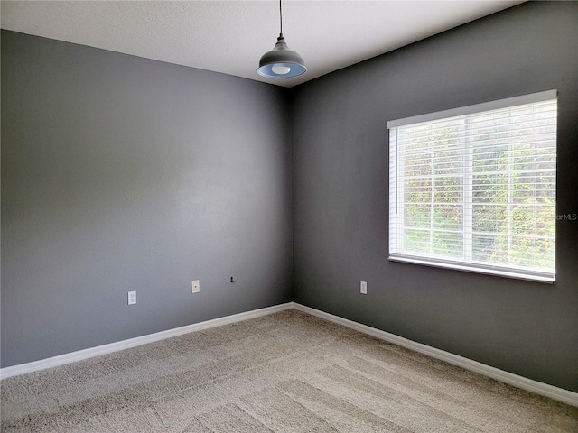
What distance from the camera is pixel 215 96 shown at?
4.07 meters

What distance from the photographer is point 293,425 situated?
2340 mm

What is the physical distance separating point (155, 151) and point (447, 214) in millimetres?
2615

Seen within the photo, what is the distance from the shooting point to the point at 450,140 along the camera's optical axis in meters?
3.18

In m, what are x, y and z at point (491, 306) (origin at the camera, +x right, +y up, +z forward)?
(1.47, -0.65, 2.91)

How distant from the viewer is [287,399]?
2643 millimetres

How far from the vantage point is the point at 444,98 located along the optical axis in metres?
3.15

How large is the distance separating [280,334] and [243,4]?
281cm

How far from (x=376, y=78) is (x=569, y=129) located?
5.47 ft

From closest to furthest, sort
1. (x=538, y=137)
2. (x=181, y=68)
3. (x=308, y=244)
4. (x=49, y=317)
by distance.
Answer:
(x=538, y=137)
(x=49, y=317)
(x=181, y=68)
(x=308, y=244)

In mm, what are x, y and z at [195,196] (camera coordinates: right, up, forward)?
(-924, 201, 3975)

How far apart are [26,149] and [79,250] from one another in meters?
0.87

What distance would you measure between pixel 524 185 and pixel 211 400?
255 cm

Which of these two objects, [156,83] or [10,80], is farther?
[156,83]

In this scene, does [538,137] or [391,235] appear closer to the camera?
[538,137]

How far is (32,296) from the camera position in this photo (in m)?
3.12

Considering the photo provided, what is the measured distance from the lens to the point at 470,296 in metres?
3.03

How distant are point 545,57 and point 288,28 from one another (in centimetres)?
175

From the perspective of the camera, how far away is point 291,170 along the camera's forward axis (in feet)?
15.4

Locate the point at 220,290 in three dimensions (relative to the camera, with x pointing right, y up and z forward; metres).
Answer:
(-0.71, -0.76, 4.17)

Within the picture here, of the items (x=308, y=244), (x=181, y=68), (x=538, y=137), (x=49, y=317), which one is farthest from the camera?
(x=308, y=244)

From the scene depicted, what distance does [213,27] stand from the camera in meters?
2.97

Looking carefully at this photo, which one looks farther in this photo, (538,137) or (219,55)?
(219,55)
